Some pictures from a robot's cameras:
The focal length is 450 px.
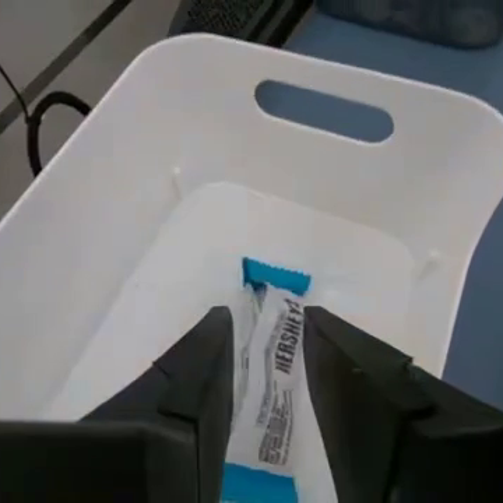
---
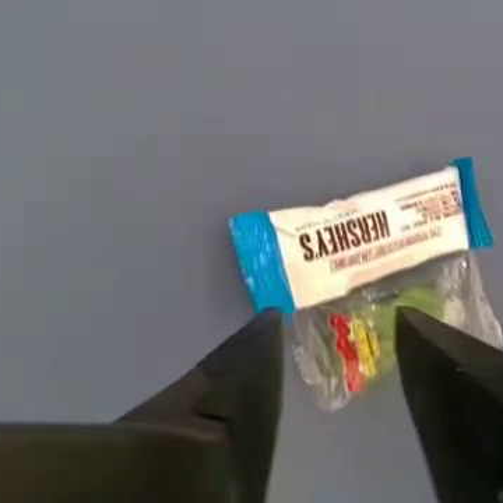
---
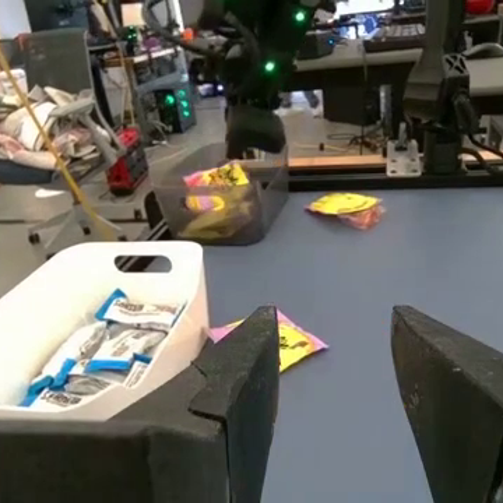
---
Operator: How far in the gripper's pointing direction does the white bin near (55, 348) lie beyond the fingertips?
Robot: Estimated 23.7 cm.
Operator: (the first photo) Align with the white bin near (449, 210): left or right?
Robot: Confirmed: right.
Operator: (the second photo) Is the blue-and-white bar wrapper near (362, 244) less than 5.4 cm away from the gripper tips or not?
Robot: yes
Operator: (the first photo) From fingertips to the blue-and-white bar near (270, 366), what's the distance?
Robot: Estimated at 5.6 cm.
